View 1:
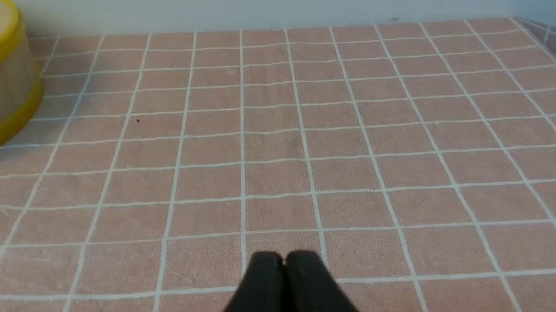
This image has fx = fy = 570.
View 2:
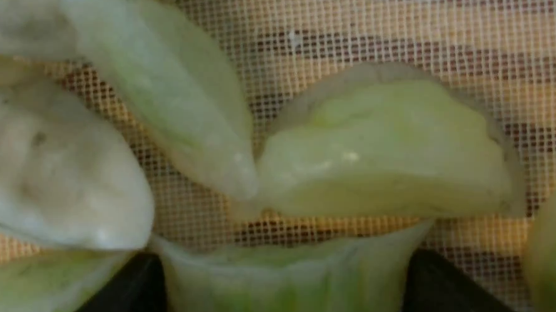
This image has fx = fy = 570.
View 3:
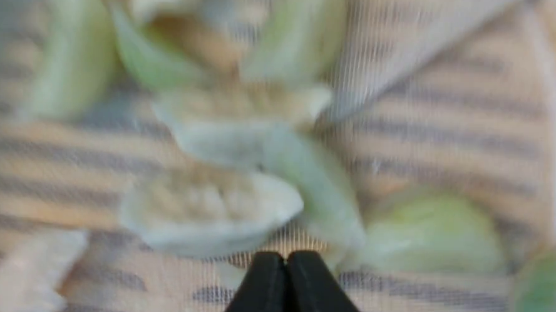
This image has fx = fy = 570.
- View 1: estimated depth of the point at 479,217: 0.353 m
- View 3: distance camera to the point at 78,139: 0.209 m
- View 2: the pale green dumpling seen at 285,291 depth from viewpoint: 0.101 m
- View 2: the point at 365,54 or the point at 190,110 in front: The point at 190,110
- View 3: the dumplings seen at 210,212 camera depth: 0.192 m
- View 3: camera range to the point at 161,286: 0.209 m
